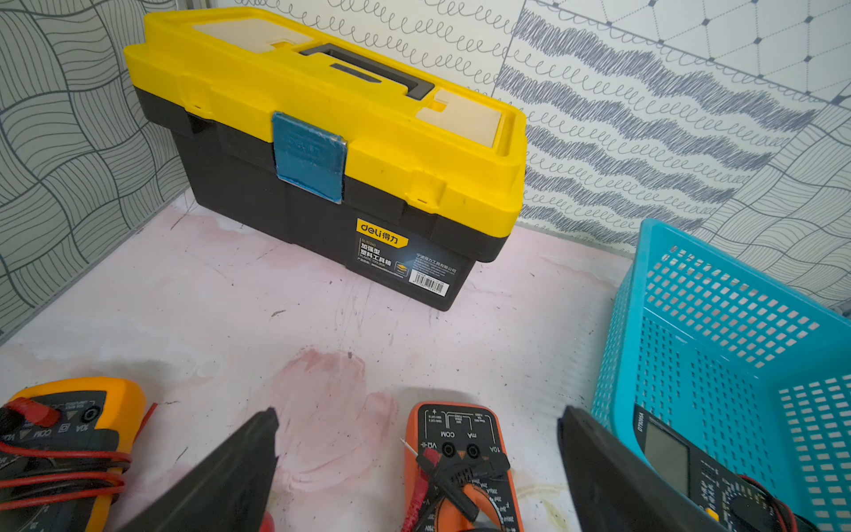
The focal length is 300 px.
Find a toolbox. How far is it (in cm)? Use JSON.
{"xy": [368, 161], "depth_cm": 23.6}
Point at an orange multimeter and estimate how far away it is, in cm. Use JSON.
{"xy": [450, 427], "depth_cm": 23.2}
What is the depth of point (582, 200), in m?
0.506
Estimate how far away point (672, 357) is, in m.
0.380
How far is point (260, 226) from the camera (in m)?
0.349
